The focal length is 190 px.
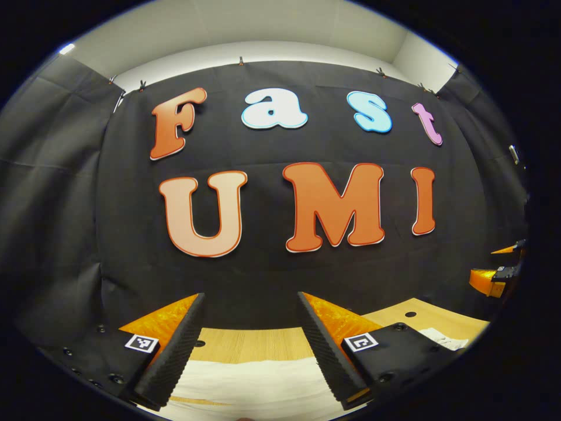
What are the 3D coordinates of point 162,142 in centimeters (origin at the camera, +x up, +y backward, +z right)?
(26.8, -50.5, -39.1)

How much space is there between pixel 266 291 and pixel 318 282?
0.187 meters

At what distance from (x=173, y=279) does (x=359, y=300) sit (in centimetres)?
72.5

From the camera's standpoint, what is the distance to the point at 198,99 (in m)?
0.500

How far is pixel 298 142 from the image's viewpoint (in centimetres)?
52.7

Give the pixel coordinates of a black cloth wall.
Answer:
[51, 204]

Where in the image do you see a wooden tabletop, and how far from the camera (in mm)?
(250,345), 507 mm

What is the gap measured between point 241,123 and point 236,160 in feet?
0.460

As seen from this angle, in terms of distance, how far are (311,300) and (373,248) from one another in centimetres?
55.8

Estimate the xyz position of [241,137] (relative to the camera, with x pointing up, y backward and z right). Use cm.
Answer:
(25.1, -51.3, -10.9)

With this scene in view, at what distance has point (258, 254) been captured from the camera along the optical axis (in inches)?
22.51

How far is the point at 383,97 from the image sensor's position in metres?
0.504

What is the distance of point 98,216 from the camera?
508 mm

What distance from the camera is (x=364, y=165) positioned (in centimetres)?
53.6

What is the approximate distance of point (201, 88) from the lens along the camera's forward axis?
1.626 feet

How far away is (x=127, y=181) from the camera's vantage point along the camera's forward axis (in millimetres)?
513
